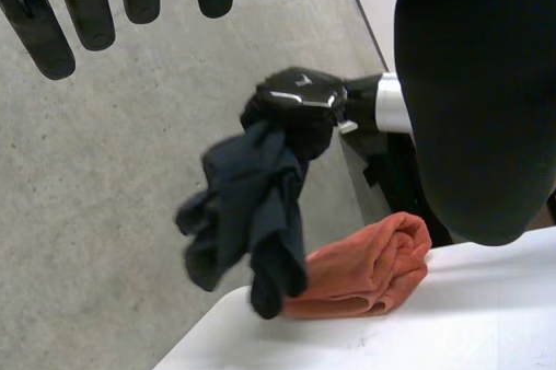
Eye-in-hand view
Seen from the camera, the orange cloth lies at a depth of 58.0 centimeters.
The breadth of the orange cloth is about 11.5 centimeters.
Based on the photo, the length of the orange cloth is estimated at 25.3 centimeters.
